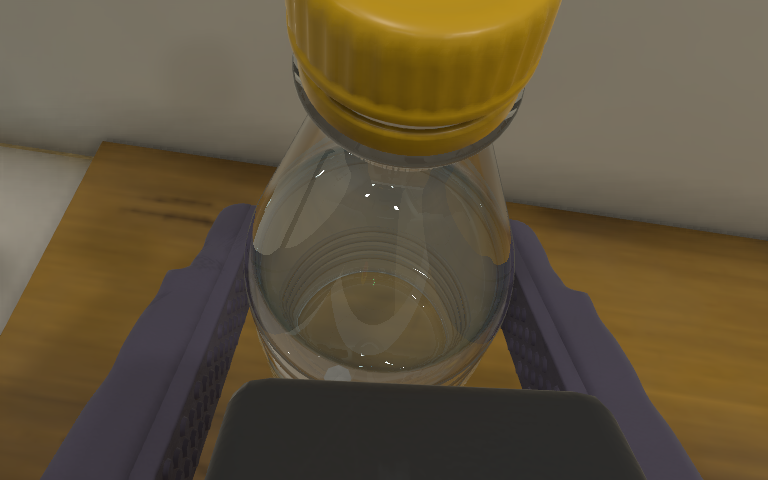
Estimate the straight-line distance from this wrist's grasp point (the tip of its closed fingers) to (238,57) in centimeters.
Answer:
16.4

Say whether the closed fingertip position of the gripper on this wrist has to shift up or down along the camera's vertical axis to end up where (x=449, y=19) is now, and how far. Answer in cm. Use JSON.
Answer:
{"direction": "up", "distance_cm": 2.1}

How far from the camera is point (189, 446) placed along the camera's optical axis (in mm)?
95

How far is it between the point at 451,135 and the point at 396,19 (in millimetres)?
17

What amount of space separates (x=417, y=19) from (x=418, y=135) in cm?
1.5

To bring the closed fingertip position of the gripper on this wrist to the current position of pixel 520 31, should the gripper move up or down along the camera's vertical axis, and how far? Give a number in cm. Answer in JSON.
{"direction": "up", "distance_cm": 2.1}

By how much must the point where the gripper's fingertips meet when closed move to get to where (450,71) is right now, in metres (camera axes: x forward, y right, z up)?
(-0.106, 0.009, 0.017)

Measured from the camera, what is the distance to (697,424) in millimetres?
287

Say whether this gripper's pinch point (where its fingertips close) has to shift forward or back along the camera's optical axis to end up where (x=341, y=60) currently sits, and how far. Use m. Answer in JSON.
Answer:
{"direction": "back", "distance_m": 0.104}

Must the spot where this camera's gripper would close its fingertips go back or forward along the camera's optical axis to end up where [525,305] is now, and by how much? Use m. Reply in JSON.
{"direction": "back", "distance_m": 0.039}

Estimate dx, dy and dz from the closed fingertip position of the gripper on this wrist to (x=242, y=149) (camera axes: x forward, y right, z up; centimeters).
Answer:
(17.7, -7.7, 5.1)

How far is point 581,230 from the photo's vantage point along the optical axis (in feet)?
1.13

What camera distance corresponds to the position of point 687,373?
0.30 m

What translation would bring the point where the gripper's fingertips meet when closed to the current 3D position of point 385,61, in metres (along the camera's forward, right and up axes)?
(-0.107, 0.002, 0.018)

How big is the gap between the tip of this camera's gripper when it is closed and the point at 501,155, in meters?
0.17

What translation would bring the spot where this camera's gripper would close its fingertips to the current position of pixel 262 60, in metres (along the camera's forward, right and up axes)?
(0.122, -0.055, 0.084)

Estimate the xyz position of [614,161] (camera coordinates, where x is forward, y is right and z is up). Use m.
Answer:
(0.315, 0.117, 0.040)

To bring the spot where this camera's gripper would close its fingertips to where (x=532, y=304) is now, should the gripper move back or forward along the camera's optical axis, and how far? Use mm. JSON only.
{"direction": "back", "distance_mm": 42}

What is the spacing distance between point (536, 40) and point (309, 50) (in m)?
0.02

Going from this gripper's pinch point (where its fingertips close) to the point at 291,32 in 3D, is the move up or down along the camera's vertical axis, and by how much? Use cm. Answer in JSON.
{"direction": "up", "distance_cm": 2.4}
